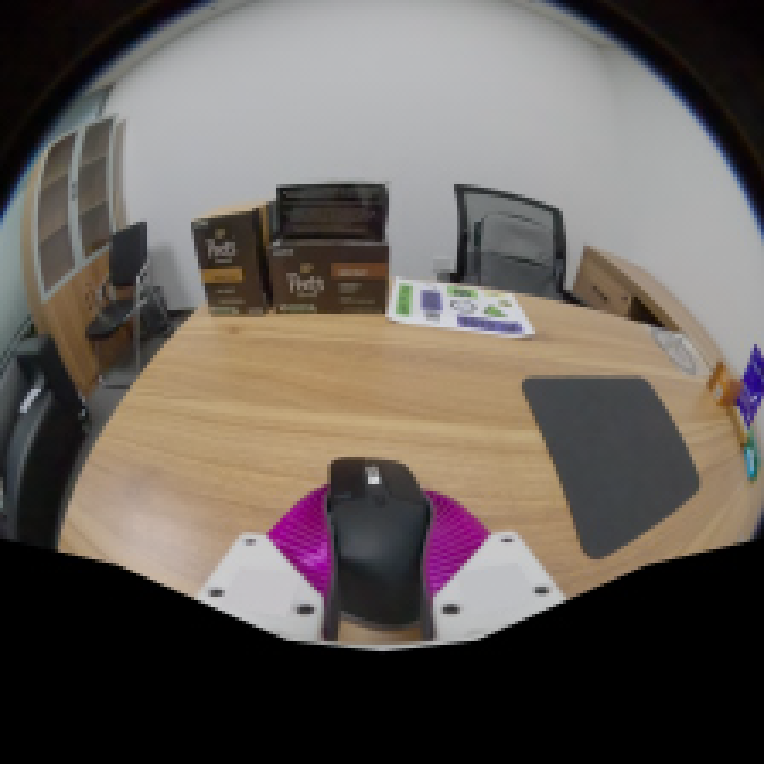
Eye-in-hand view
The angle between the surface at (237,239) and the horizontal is 89°.
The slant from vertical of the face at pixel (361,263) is 1°.
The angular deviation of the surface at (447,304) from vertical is 88°.
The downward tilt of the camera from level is 43°.
